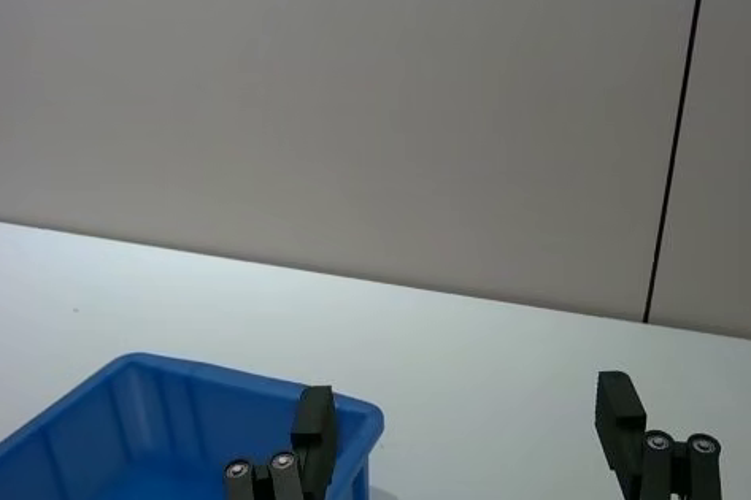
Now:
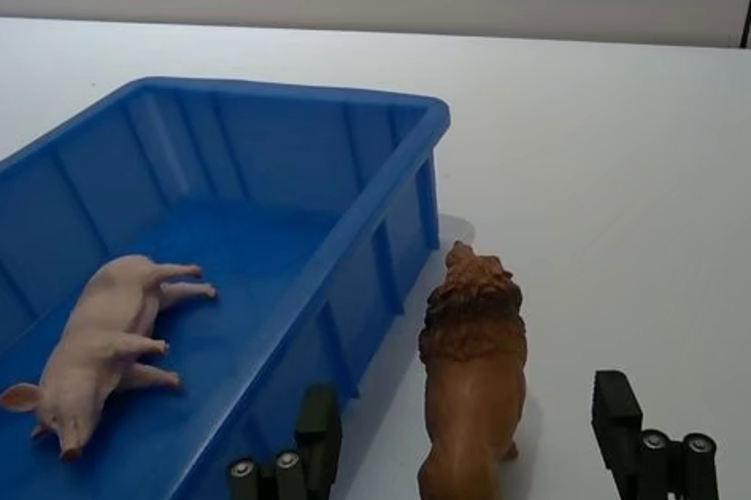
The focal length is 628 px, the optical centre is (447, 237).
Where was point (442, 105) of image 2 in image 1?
[378, 413]
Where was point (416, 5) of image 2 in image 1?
[374, 257]
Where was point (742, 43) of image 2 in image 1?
[644, 317]
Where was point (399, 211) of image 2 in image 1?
out of view
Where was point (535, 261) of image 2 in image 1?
out of view
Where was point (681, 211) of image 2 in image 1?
[578, 496]
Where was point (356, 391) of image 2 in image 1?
out of view
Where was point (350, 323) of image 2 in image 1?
out of view
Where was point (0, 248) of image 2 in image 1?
out of view
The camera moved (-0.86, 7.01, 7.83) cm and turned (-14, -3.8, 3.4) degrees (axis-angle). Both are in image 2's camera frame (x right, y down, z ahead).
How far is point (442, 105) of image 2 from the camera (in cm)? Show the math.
Match in image 1: (378, 413)
Lens distortion: small
With the camera's turn undone = (378, 413) rotated by (14, 3.8, -3.4) degrees = (428, 257)
Shift in y = 257 - 105 = 152 px
Pixels from centre = 257 - 237 = 20 px
Depth = (focal length * move down - pixels from centre * move ahead) / shift = (628 * 7.01 - 20 * 7.83) / 152 = (4402.28 - 156.6) / 152 = 4245.68 / 152 = 27.9 cm
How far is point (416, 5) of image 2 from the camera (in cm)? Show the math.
Match in image 1: (374, 257)
Lens distortion: small
With the camera's turn undone = (374, 257) rotated by (14, 3.8, -3.4) degrees = (412, 105)
Shift in y = 105 - 5 = 100 px
Pixels from centre = 105 - 237 = -132 px
Depth = (focal length * move down - pixels from centre * move ahead) / shift = (628 * 7.01 - (-132) * 7.83) / 100 = (4402.28 - (-1033.56)) / 100 = 5435.84 / 100 = 54.4 cm
